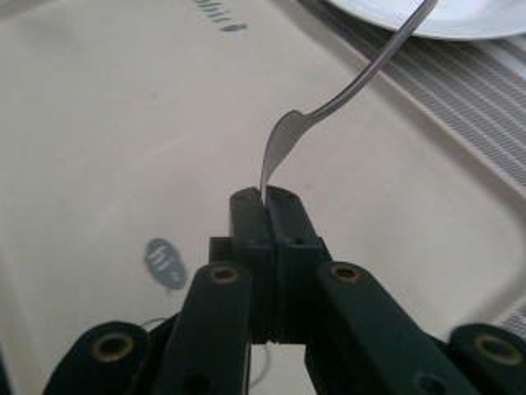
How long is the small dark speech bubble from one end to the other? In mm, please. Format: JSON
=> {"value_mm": 30}
